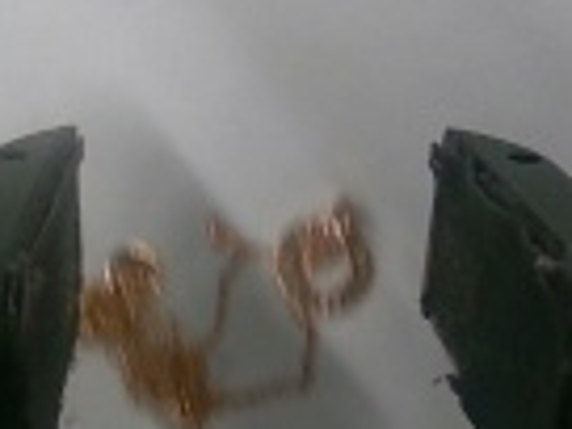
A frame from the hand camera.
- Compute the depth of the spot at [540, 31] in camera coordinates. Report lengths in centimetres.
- 13.1 centimetres.
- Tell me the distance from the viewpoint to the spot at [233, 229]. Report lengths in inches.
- 4.9 inches.
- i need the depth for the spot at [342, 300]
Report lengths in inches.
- 4.9 inches.
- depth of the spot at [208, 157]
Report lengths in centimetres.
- 12.6 centimetres.
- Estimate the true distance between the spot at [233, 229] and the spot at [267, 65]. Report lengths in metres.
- 0.024 metres.
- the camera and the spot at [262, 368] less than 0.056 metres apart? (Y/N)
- N.
